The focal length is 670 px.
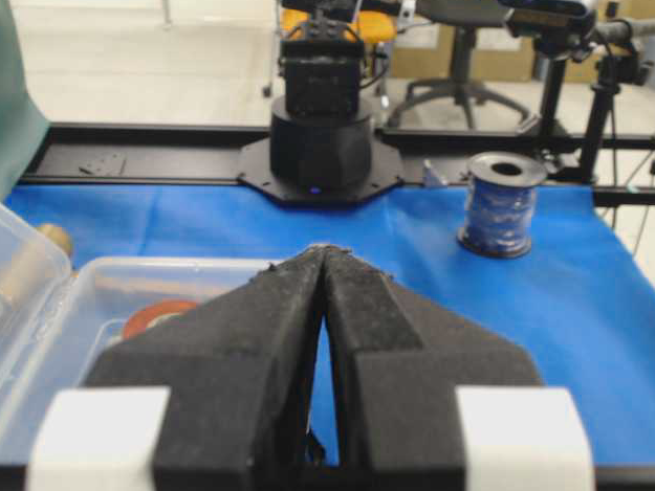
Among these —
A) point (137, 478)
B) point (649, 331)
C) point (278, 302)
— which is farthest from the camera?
point (649, 331)

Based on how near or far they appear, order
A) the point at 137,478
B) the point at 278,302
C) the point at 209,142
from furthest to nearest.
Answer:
the point at 209,142 → the point at 278,302 → the point at 137,478

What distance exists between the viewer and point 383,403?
0.273 ft

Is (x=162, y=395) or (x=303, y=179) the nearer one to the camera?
(x=162, y=395)

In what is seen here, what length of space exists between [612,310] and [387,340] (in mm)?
559

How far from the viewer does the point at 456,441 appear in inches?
2.98

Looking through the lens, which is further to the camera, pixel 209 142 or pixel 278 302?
pixel 209 142

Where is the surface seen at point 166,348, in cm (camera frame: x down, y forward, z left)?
(1.4, 9.4, 2.3)

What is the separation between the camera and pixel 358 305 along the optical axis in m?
0.116

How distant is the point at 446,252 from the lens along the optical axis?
67.1cm

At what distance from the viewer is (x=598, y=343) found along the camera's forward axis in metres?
0.565

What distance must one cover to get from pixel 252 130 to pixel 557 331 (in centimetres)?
48.3

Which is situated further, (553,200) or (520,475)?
(553,200)

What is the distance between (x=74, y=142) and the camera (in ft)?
2.902

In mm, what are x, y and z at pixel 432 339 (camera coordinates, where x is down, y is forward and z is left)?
(14, 98, -15)

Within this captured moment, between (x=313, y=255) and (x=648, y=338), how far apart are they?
504 millimetres

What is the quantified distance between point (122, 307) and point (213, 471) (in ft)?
1.503

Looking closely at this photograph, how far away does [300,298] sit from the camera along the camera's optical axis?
121 mm

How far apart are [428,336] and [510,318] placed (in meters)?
0.510

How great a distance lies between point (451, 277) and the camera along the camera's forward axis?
636mm

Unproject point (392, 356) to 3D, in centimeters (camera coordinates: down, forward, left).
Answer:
(1.5, 9.2, -0.9)

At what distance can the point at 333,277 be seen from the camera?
137mm

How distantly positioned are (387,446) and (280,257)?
0.578 meters
